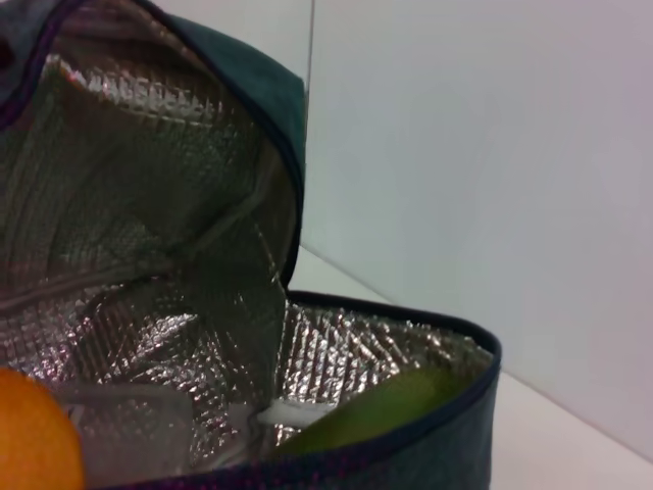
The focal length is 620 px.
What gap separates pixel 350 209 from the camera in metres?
0.485

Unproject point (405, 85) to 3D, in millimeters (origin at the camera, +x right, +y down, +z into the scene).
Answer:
(46, -103, 396)

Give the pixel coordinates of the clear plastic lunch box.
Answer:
(134,413)

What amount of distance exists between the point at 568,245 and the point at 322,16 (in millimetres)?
233

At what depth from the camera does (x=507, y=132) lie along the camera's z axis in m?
0.349

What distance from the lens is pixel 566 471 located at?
36.1cm

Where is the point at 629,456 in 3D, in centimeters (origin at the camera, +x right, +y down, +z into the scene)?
(17.2, 12.2, 36.3)

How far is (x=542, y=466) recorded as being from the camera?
1.195 ft

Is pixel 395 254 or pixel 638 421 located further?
pixel 395 254

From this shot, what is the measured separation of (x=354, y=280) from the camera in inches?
20.42

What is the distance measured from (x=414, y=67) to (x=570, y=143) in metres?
0.113

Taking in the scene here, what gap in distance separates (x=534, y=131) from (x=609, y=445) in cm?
19.2

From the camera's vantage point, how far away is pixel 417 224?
43.3 centimetres

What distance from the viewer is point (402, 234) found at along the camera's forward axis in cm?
44.9

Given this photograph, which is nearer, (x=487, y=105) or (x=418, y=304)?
(x=487, y=105)

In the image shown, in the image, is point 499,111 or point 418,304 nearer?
point 499,111

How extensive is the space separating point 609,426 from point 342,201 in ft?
0.798

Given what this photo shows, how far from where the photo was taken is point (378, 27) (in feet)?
1.319
